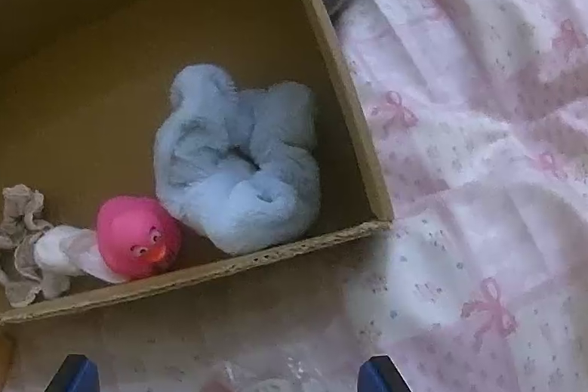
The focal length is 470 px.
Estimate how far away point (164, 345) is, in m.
0.230
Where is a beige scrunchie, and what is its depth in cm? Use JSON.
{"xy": [20, 254], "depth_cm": 28.2}
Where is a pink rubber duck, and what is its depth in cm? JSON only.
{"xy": [136, 240], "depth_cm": 22.1}
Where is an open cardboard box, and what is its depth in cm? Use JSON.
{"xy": [134, 11], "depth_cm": 26.6}
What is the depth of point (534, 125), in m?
0.204
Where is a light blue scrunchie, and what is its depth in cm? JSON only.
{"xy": [240, 166], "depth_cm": 21.2}
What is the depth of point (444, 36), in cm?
23.6
